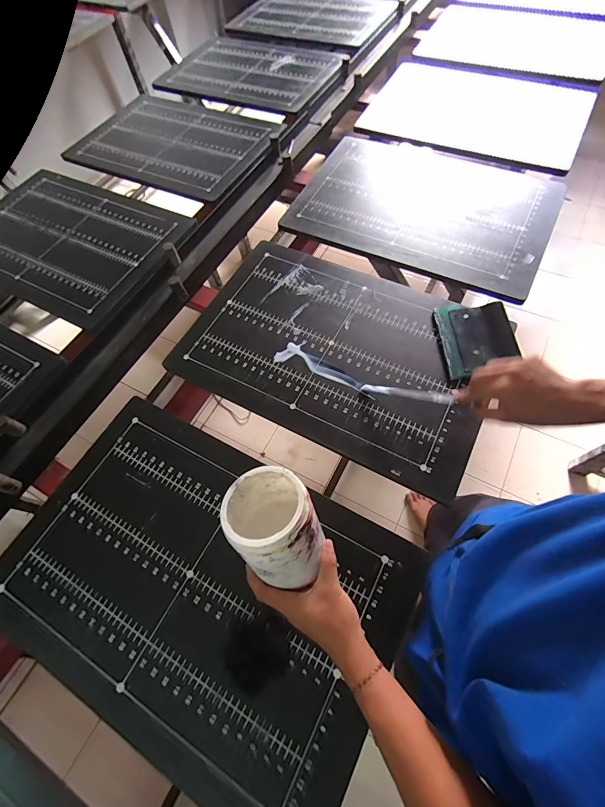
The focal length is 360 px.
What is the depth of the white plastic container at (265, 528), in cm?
44.0
